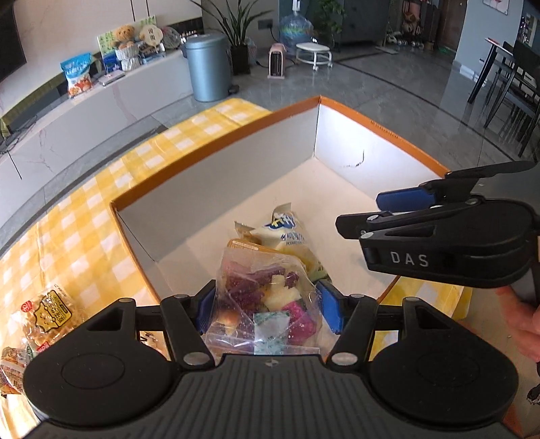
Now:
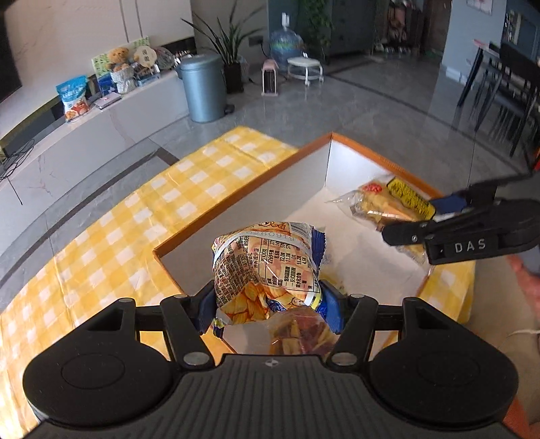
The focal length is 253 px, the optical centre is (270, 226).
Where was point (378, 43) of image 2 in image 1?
[390, 35]
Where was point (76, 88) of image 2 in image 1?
[81, 65]
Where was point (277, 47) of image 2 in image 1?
[287, 32]
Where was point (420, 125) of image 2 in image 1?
[428, 116]
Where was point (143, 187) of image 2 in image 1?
[128, 154]
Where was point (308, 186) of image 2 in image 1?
[294, 154]
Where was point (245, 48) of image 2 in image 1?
[254, 31]
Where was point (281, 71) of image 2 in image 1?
[289, 55]
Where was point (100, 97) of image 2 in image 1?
[104, 74]
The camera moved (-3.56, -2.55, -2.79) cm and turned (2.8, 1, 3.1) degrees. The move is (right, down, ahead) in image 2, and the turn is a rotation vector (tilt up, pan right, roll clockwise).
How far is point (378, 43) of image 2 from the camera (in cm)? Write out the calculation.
Same point in image 1: (390, 35)
Lens distortion: too large to triangulate
Depth ≈ 260.3 cm
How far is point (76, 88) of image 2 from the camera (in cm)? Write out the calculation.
Same point in image 1: (81, 65)
Lens distortion: too large to triangulate
Depth ≈ 92.2 cm
